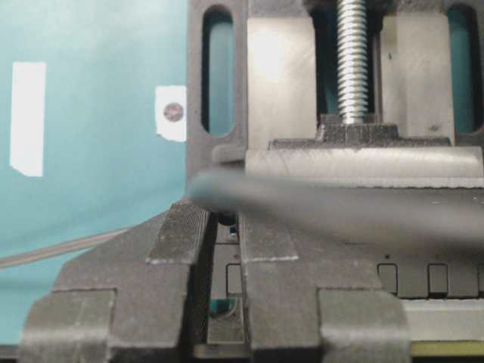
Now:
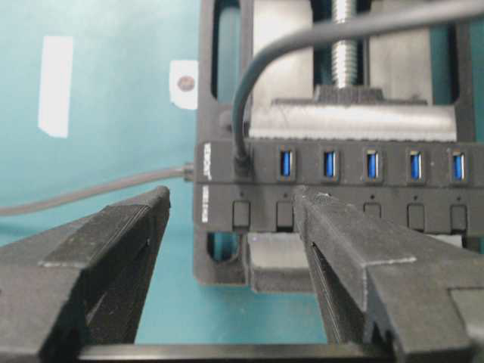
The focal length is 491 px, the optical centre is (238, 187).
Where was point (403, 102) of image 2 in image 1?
[422, 141]
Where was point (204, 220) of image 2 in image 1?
hidden
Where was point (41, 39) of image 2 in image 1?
[10, 65]
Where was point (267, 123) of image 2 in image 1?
[264, 172]
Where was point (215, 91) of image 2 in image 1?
[206, 122]
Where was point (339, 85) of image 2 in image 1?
[347, 121]
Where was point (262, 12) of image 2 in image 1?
[257, 31]
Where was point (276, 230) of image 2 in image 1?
hidden
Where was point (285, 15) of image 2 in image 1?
[283, 36]
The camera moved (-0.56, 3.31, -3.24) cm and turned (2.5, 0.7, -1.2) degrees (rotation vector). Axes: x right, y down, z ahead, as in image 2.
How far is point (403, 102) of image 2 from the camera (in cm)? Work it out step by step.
In image 1: (422, 141)
Lens distortion: small
Without the rotation = (422, 141) rotated by (-2.5, -0.7, 1.2) degrees = (415, 166)
Parallax in y = 166 − 102 = 64 px
Pixels from centre = 166 − 187 = -21 px
Depth = (focal length × move down − pixels from centre × move ahead) ÷ parallax = (491 × 3.31 − (-21) × (-3.24)) ÷ 64 = (1625.21 − 68.04) ÷ 64 = 1557.17 ÷ 64 = 24.3 cm
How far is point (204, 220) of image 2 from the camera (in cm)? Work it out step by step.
In image 1: hidden, so can't triangulate
Depth ≈ 23.0 cm
